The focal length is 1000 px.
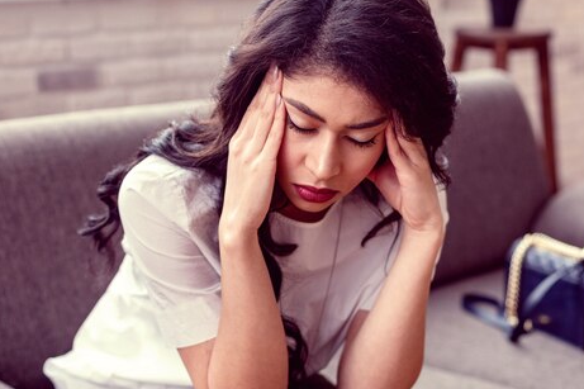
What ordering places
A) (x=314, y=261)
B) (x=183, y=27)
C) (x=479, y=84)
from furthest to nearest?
(x=183, y=27) → (x=479, y=84) → (x=314, y=261)

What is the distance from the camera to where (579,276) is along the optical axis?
1953mm

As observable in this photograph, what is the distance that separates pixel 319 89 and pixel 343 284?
15.3 inches

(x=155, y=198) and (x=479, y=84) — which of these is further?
(x=479, y=84)

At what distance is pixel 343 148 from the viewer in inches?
50.2

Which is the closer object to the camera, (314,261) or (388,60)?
(388,60)

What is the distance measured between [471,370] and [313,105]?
2.70 feet

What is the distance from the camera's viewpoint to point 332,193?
1303mm

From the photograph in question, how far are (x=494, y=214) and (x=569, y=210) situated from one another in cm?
20

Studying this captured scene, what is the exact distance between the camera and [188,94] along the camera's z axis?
2.93 m

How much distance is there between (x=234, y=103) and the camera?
131cm

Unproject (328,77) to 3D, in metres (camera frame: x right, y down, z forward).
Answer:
(0.04, -0.14, 1.22)

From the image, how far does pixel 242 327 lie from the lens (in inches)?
50.7

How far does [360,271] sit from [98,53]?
1.42m

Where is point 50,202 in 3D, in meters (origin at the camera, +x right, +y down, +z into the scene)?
(-0.41, 0.01, 1.70)

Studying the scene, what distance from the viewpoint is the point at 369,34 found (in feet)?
3.99

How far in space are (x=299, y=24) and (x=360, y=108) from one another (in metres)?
0.13

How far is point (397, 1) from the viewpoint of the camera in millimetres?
1248

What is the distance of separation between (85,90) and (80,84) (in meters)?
0.02

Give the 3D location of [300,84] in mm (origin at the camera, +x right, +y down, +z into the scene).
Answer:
(11, -136, 1238)

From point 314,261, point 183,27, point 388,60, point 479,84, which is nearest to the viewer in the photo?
point 388,60

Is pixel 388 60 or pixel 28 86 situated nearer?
pixel 388 60

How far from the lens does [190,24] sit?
2881mm
